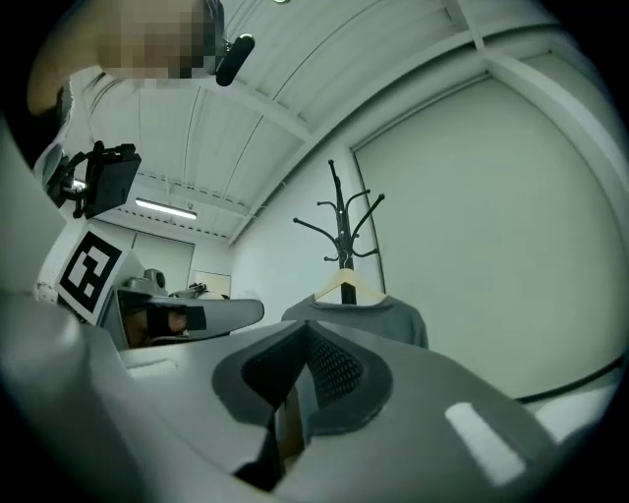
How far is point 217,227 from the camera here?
3433 millimetres

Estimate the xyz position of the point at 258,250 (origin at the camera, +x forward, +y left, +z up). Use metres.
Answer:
(2.335, 0.892, 0.000)

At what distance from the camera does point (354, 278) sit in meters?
0.468

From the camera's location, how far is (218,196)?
234.4 centimetres

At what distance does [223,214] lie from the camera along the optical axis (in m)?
2.909

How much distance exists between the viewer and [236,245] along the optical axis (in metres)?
3.881

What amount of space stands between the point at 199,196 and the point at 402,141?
2.966 meters

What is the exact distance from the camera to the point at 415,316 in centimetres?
36.3

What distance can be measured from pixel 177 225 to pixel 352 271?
4740 millimetres

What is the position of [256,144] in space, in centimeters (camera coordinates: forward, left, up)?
(150.8, 69.6, 127.2)

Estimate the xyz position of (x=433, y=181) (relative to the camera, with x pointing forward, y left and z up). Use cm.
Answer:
(72.6, -74.8, 42.9)

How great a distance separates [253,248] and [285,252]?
1256mm

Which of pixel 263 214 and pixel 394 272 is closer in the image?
pixel 394 272

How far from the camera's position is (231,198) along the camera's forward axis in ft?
7.942

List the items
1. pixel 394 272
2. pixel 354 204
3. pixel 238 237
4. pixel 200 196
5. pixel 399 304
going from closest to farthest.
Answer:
pixel 399 304
pixel 394 272
pixel 354 204
pixel 200 196
pixel 238 237

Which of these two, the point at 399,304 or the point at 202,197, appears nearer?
the point at 399,304

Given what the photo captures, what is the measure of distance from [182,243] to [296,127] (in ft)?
13.903

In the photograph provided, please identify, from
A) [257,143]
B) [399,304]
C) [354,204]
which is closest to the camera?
[399,304]

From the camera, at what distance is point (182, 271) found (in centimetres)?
322.0

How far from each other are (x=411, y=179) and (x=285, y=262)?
138.9 centimetres

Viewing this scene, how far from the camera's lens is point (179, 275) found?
3.150m

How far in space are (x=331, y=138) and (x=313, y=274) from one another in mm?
1422

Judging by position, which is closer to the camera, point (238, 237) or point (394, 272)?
point (394, 272)
